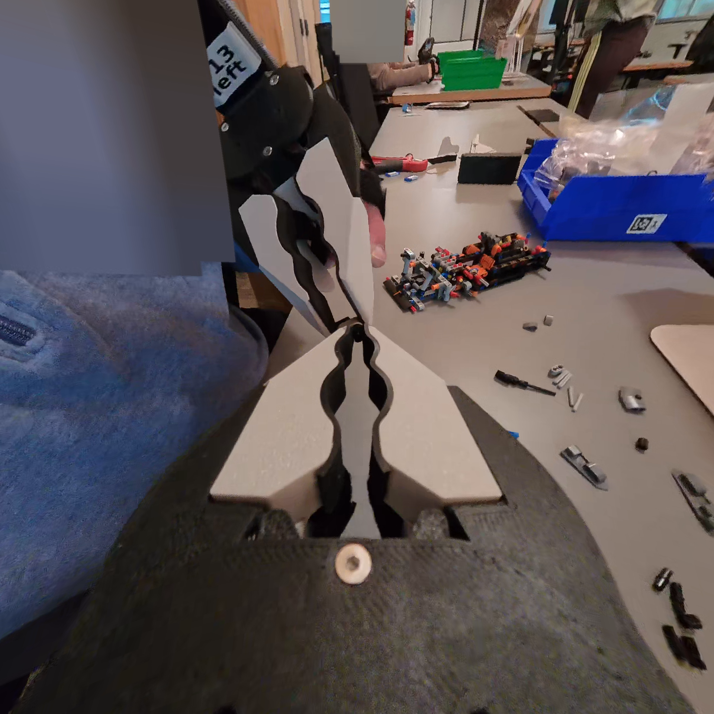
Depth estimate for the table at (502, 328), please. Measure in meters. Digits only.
0.377

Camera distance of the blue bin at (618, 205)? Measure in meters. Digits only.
0.450

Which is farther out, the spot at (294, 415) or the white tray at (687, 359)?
white tray at (687, 359)

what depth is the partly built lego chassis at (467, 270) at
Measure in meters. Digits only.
0.413

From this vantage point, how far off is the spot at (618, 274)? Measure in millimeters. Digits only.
436

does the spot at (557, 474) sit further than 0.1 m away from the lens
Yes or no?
yes

